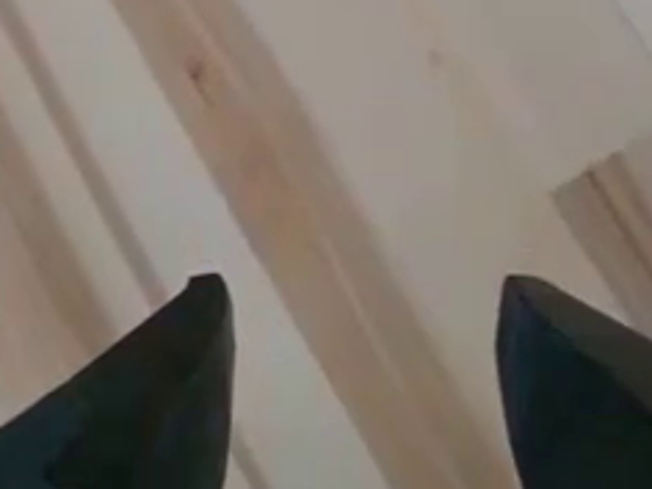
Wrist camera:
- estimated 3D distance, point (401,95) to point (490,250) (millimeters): 54
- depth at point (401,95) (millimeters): 273
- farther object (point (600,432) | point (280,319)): point (280,319)
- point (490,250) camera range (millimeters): 269
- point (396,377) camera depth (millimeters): 285
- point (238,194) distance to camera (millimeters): 296
